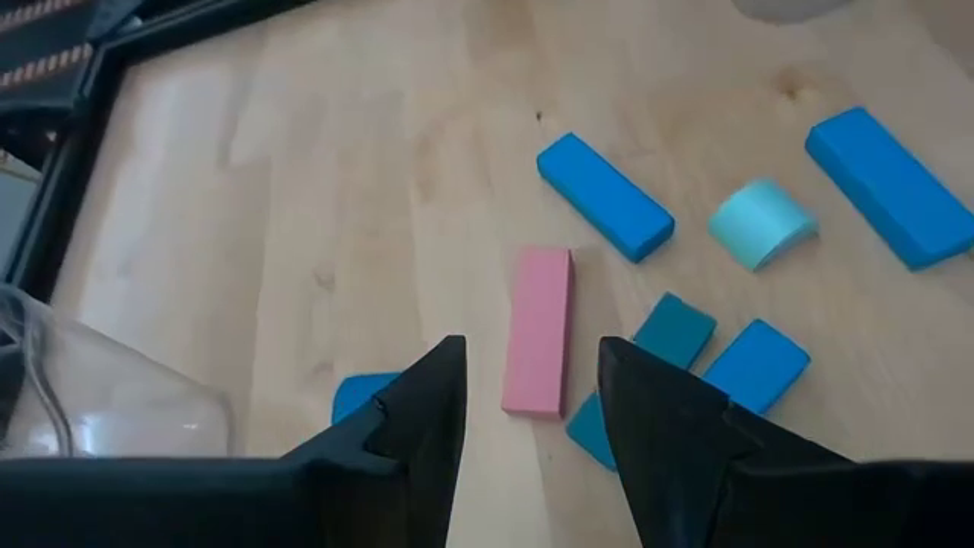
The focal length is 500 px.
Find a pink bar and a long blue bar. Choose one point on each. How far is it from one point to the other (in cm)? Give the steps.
Pink bar: pixel (536, 331), depth ~ 21.4 cm
Long blue bar: pixel (604, 194), depth ~ 23.5 cm
Difference across the image ~ 7.2 cm
Depth difference = 23.5 - 21.4 = 2.1 cm
Distance = sqrt(difference across the image**2 + depth difference**2) = sqrt(7.2**2 + 2.1**2) = 7.5 cm
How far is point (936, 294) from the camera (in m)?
0.19
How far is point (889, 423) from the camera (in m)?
0.18
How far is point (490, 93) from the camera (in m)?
0.30
